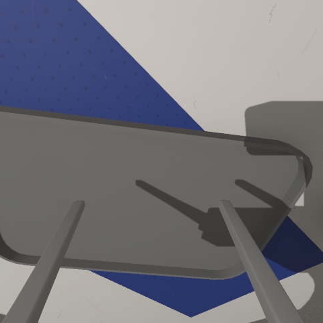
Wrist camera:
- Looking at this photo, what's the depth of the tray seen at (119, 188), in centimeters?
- 15.6 centimeters.
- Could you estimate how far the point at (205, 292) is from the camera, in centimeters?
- 25.9 centimeters.
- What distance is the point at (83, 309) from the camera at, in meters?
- 0.274 meters.
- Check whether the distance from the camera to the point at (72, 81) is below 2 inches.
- No.
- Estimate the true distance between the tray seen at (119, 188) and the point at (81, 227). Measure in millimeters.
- 67 millimeters.
